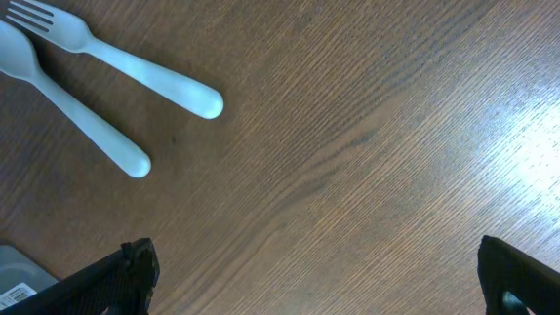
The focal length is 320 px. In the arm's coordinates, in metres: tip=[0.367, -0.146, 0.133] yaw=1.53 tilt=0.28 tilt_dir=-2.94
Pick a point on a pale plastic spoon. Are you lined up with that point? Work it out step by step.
Pale plastic spoon: pixel (20, 67)
Spot straight below the gripper: (323, 158)
Gap right in the picture: about -0.222 m
Gap up in the picture: about 0.065 m
Picture right, in the arm's axes = (cos(yaw), sin(yaw)) = (cos(1.53), sin(1.53)) = (0.041, 0.999)
Picture up, in the arm's axes = (-sin(yaw), cos(yaw)) = (-0.999, 0.041)
Move = gap right * picture right + gap up * picture up = -0.222 * (0.041, 0.999) + 0.065 * (-0.999, 0.041) = (-0.074, -0.219) m
Goal = tip + move = (0.367, -0.146) + (-0.074, -0.219) = (0.293, -0.365) m
Distance to move = sqrt((-0.074)^2 + (-0.219)^2) = 0.231 m
Lined up (within 0.02 m)? 0.231 >= 0.02, so no
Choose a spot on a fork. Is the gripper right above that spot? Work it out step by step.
Fork: pixel (65, 30)
Spot straight below the gripper: (323, 158)
Gap right in the picture: about -0.185 m
Gap up in the picture: about 0.091 m
Picture right, in the arm's axes = (cos(yaw), sin(yaw)) = (cos(1.53), sin(1.53)) = (0.041, 0.999)
Picture up, in the arm's axes = (-sin(yaw), cos(yaw)) = (-0.999, 0.041)
Move = gap right * picture right + gap up * picture up = -0.185 * (0.041, 0.999) + 0.091 * (-0.999, 0.041) = (-0.098, -0.181) m
Goal = tip + move = (0.367, -0.146) + (-0.098, -0.181) = (0.269, -0.327) m
Distance to move = sqrt((-0.098)^2 + (-0.181)^2) = 0.206 m
Lined up (within 0.02 m)? 0.206 >= 0.02, so no
